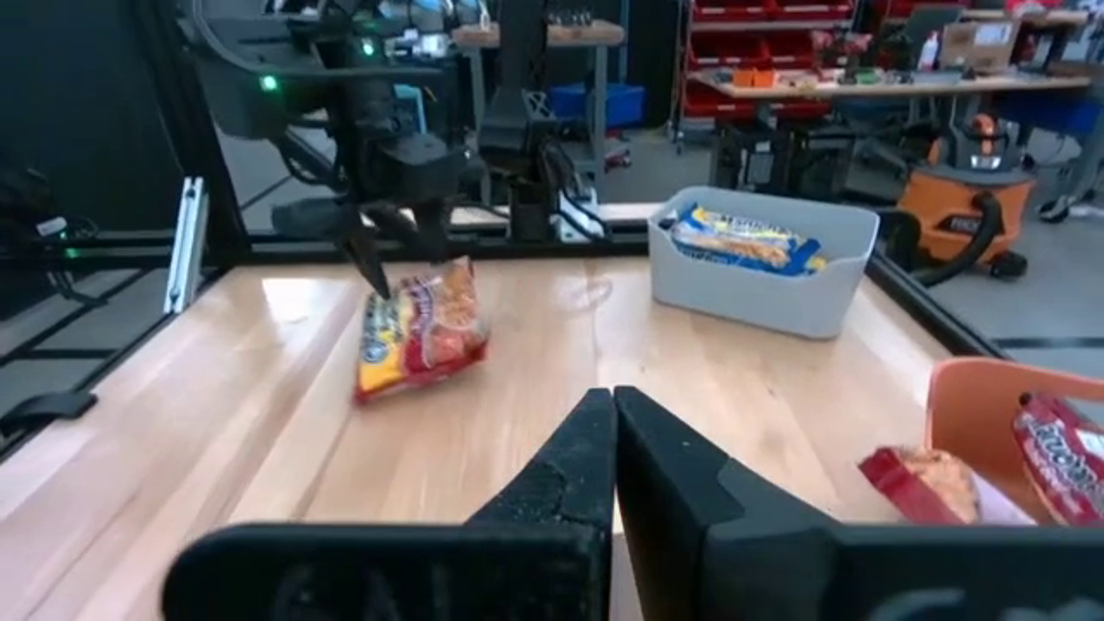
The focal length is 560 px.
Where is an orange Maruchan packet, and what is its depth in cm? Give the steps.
Pixel: (426, 333)
Opposite edges: (361, 348), (479, 309)
Size in the image = sqrt((479 - 361)^2 + (348 - 309)^2) = 124 px
Physical size ≈ 9.7 cm
Depth = focal length * physical size / size in the image = 560 * 9.7 / 124 = 43.8 cm
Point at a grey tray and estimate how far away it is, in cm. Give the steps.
Pixel: (796, 304)
Opposite edges: (648, 247), (860, 276)
Size in the image = sqrt((860 - 648)^2 + (276 - 247)^2) = 214 px
Physical size ≈ 17.9 cm
Depth = focal length * physical size / size in the image = 560 * 17.9 / 214 = 46.8 cm
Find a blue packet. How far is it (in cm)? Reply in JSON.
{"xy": [718, 238], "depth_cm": 52.4}
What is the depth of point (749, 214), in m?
0.578
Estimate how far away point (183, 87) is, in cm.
56.2
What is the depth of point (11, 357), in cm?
210.1
